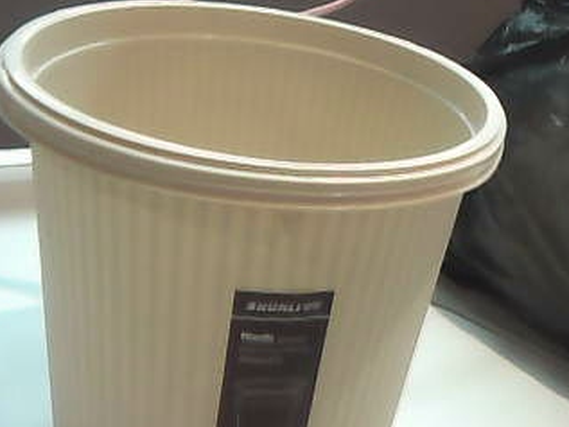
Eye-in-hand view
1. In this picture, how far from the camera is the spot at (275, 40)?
51.6 centimetres
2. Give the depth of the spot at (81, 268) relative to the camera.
38.1 centimetres
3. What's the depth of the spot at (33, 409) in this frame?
56.3 centimetres
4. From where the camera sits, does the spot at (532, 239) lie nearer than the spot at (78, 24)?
No
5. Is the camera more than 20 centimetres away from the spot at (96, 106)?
Yes
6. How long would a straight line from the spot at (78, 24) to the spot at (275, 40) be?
12.1 centimetres
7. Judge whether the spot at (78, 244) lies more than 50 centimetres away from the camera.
No
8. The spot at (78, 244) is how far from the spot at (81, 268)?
1.3 centimetres
